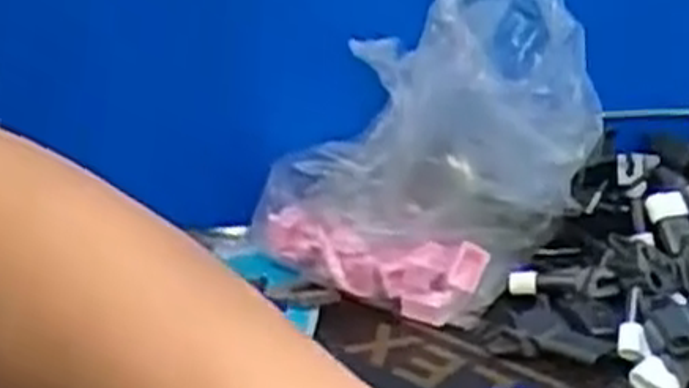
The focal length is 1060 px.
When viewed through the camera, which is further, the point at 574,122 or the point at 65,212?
the point at 574,122

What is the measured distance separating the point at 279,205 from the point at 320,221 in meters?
0.031

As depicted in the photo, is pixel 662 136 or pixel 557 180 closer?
pixel 557 180

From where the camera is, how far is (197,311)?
12.19 inches

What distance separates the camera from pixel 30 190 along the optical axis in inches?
13.73

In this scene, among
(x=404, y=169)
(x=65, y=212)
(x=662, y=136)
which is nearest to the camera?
(x=65, y=212)

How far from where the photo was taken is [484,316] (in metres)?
0.592

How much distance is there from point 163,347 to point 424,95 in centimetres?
28.7

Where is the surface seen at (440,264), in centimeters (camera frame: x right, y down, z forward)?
(5.3, 3.9, 58.4)

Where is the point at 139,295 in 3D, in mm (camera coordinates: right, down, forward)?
(-59, 30, 319)

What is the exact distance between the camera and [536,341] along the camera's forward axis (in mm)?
546

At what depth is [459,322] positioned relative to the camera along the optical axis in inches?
23.31

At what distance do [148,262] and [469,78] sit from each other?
0.258m

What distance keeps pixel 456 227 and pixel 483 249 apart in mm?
21

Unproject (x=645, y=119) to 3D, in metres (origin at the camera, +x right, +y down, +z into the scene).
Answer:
(0.202, -0.051, 0.699)

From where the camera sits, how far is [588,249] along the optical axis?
0.666 meters

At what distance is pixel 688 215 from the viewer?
0.638m

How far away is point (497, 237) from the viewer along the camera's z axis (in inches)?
23.58

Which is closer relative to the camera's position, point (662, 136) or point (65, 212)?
point (65, 212)

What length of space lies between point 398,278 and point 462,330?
4.6cm

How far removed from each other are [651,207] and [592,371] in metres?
0.141

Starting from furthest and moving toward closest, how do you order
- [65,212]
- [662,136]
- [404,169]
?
1. [662,136]
2. [404,169]
3. [65,212]

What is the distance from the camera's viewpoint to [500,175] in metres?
0.589
